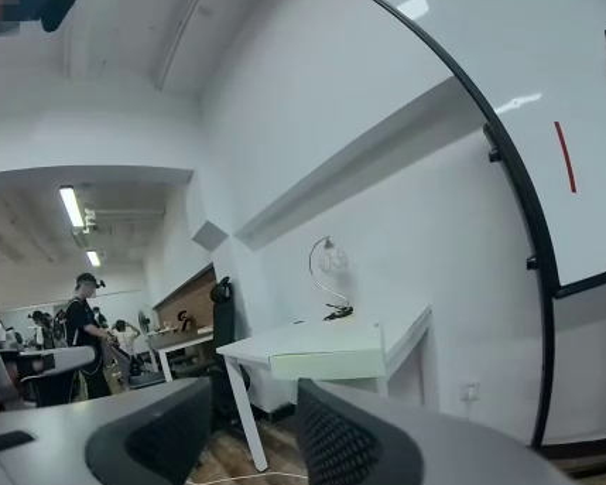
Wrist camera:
Question: Along the viewing direction, how far away is point [197, 313] in metres? Return JSON.
Answer: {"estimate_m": 2.72}

Question: Can you tell if point [71, 212] is closer to the camera than the thin slab located at [327, 365]? Return JSON.
Answer: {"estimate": false}

Question: Which is closer to the camera if you compare point [263, 82] and point [206, 296]? Return JSON.
Answer: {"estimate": "point [263, 82]"}

Question: how far point [250, 197] from the thin slab located at [327, 365]
Use metres. Return JSON.
Answer: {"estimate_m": 1.22}

Question: What's the z-distance of point [250, 197] from the camera in metres? Return JSON.
Answer: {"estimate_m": 1.40}

